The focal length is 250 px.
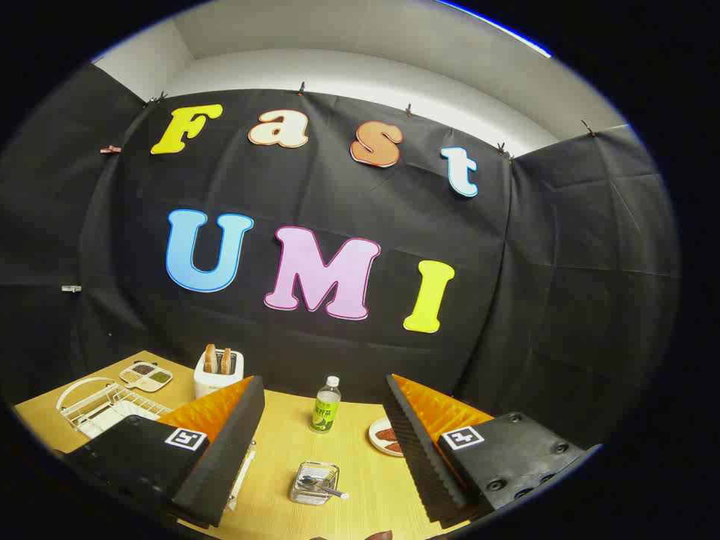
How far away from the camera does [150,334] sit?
652mm

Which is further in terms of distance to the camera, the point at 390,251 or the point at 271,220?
the point at 390,251

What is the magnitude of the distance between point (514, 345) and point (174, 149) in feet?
5.470

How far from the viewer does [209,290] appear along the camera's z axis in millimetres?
706

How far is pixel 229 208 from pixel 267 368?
65.1cm

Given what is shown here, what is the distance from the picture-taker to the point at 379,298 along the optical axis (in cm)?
83.0

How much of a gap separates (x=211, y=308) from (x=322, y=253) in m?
0.435

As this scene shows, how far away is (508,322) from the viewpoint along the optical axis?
2.902 feet

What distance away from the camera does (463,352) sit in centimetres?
91.9

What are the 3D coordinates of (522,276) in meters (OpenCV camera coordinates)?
(0.713, 0.022, 0.901)

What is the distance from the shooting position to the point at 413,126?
870 millimetres

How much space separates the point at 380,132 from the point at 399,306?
0.773 metres

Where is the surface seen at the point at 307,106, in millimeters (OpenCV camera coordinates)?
(-181, -765, 768)

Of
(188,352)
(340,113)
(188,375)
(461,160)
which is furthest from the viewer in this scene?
(461,160)

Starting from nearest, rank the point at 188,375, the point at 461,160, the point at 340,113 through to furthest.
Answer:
the point at 188,375
the point at 340,113
the point at 461,160

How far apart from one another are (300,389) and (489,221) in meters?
1.080

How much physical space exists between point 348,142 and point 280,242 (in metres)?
0.503

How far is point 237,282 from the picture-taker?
28.61 inches

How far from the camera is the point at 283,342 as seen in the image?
29.83 inches

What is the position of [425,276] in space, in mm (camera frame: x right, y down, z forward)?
(239, 25, 869)

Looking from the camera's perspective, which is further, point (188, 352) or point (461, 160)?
point (461, 160)

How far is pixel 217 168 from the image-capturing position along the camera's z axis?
70.4 centimetres

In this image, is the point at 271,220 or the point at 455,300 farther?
the point at 455,300
